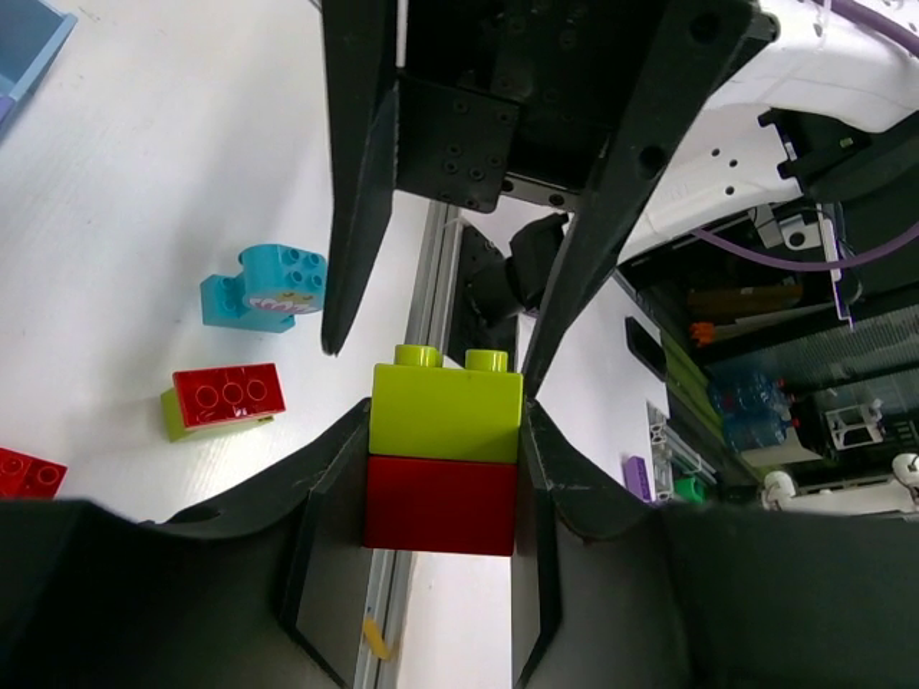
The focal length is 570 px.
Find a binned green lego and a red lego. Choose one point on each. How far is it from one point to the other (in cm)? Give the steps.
Binned green lego: pixel (432, 412), depth ≈ 12.0 cm
Red lego: pixel (435, 505), depth ≈ 11.9 cm
Offset in the image plane ≈ 2.0 cm
Depth offset = 12.0 − 11.9 = 0.1 cm
Straight-line distance = √(offset in the image plane² + depth offset²) = √(2.0² + 0.1²) = 2.0 cm
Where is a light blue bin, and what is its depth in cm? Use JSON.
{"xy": [33, 29], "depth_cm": 30.7}
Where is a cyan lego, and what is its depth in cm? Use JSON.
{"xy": [279, 286], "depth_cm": 35.9}
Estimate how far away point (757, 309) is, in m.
4.078
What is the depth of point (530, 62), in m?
0.166
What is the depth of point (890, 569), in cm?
3.3
